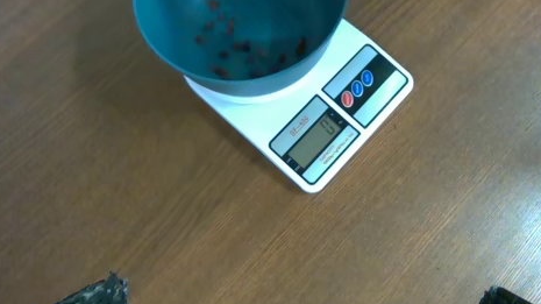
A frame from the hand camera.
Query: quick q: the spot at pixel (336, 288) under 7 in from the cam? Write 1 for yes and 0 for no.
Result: 0
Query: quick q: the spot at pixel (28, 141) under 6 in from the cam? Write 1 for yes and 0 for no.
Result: 0
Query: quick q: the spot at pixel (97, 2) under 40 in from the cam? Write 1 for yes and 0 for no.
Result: 1
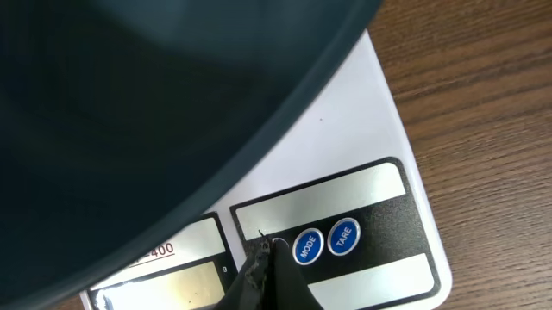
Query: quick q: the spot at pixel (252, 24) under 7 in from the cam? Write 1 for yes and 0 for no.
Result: 1
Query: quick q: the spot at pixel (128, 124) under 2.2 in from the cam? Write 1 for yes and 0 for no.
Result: 0
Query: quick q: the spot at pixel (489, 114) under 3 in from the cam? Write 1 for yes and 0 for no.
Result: 0
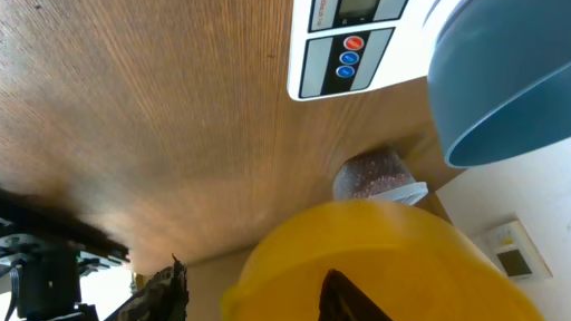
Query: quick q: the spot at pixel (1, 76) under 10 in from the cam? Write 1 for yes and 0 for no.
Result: 1
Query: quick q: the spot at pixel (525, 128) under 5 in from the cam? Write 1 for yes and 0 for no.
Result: 0
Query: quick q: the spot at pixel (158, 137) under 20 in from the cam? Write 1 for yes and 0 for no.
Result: 1
